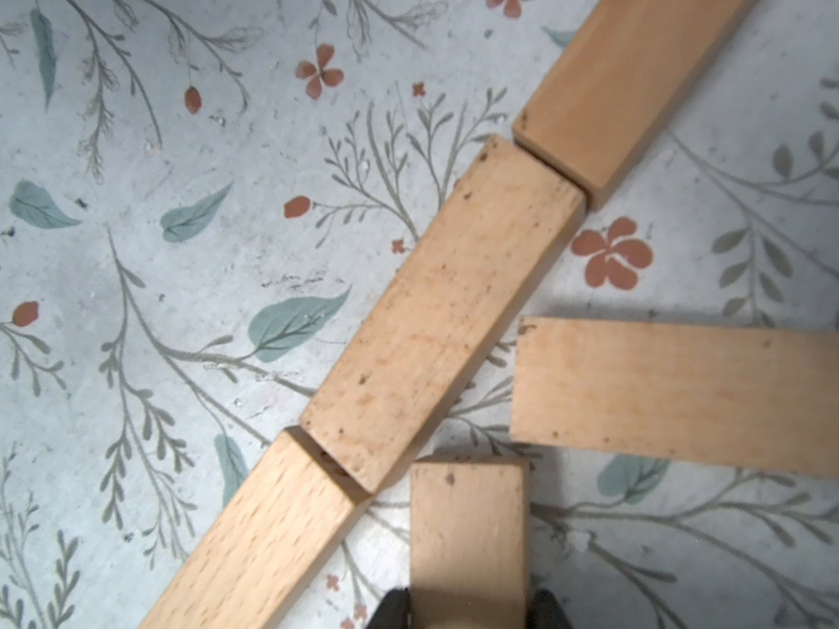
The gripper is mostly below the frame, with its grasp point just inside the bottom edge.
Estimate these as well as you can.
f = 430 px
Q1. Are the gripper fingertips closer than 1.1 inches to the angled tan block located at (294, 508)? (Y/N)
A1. N.

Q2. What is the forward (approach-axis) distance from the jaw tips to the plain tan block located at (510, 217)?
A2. ~1.2 inches.

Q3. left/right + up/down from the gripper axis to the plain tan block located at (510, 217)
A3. 0.3 inches to the right; 2.9 inches up.

